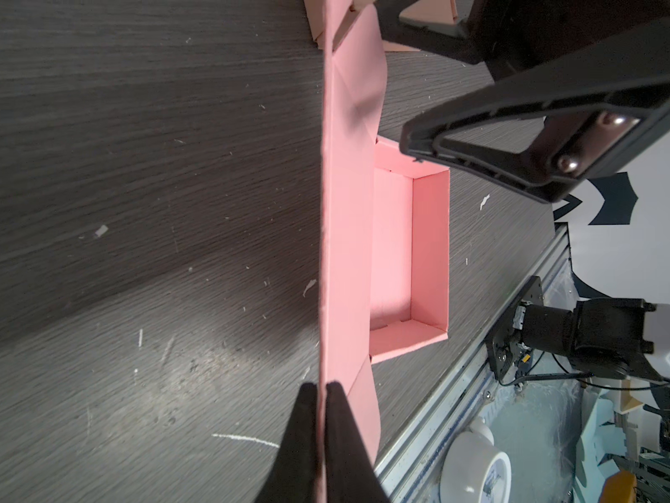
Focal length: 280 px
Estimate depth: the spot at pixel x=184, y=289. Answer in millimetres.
164 mm

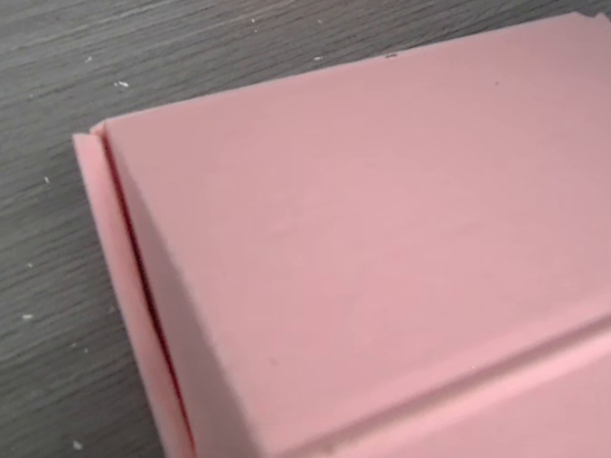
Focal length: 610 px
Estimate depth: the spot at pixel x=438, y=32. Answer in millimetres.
230 mm

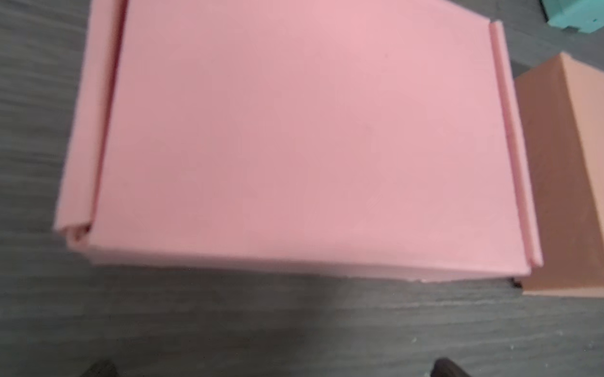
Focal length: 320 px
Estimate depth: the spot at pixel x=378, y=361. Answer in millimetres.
134 mm

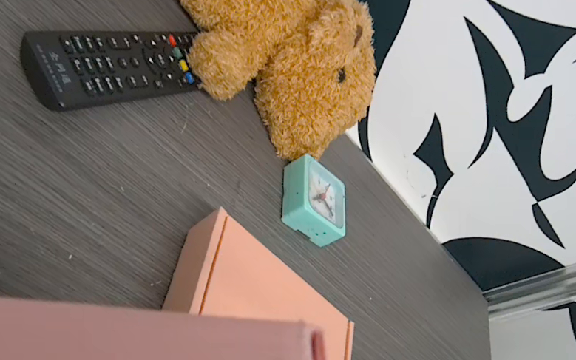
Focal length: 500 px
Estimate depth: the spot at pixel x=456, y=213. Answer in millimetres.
735 mm

